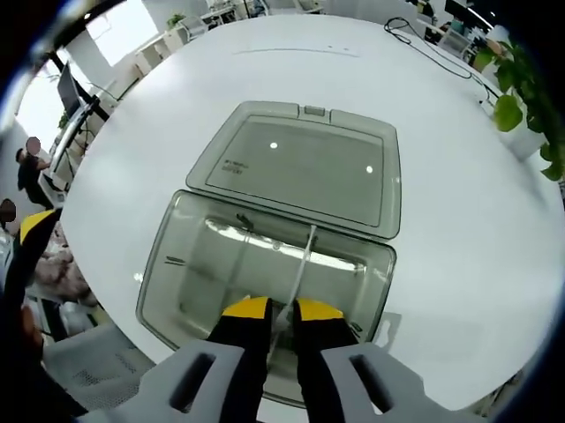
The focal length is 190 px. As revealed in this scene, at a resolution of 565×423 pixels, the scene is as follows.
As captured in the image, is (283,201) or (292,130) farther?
(292,130)

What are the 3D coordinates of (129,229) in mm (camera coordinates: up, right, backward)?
(-18, -201, -183)

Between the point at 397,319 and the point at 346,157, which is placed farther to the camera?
the point at 346,157

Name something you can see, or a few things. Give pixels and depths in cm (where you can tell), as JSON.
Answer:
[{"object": "short clear divider", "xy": [301, 264]}, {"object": "open plastic box", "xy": [168, 264], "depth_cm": 13.0}, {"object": "lid", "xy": [301, 163], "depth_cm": 14.4}]

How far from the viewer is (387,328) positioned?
0.082m

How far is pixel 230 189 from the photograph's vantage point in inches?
5.41

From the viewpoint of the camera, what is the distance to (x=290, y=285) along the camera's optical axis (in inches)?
5.45

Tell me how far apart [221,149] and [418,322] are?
23.8 cm

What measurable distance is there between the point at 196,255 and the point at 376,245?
0.486ft

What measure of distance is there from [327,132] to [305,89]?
4.70 inches

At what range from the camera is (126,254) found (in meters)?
0.172

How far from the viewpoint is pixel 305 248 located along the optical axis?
5.76 inches

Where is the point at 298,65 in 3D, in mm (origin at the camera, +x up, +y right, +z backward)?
(260, 27, -245)

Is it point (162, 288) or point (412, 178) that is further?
point (412, 178)

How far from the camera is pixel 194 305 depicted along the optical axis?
5.58 inches

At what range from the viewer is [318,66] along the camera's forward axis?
23.9cm

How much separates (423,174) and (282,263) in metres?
0.170

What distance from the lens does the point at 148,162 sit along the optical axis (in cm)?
21.5
